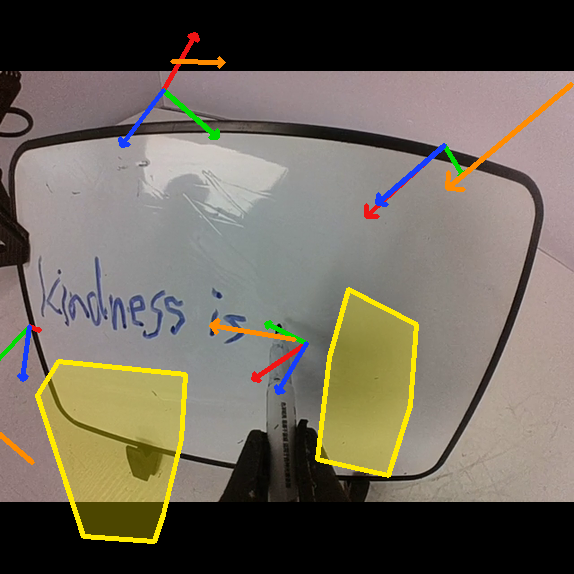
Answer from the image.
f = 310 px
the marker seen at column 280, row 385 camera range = 0.103 m.
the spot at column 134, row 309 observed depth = 0.147 m.
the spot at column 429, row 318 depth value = 0.135 m.
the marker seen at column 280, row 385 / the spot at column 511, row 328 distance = 0.126 m.
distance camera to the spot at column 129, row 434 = 0.188 m.
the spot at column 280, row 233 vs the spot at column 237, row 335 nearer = The spot at column 280, row 233.
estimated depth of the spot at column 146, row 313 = 0.147 m.
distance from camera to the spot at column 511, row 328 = 0.132 m.
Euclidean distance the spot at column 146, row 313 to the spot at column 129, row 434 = 0.109 m.
